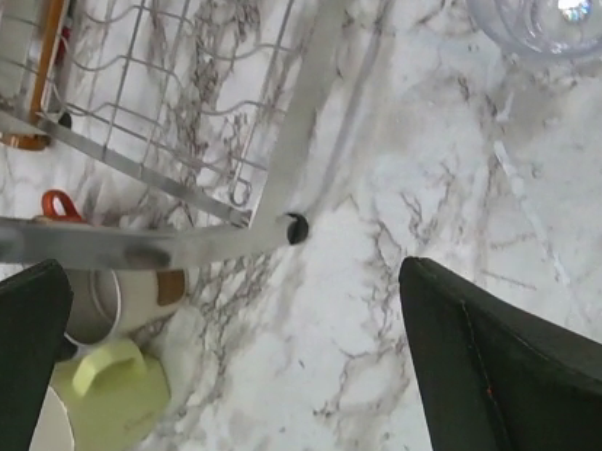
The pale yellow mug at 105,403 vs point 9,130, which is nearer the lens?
pale yellow mug at 105,403
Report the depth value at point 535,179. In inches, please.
13.2
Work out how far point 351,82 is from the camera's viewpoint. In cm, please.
38.2
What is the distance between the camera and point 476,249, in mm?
354
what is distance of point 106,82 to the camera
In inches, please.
19.2
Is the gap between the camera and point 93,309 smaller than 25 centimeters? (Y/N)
N
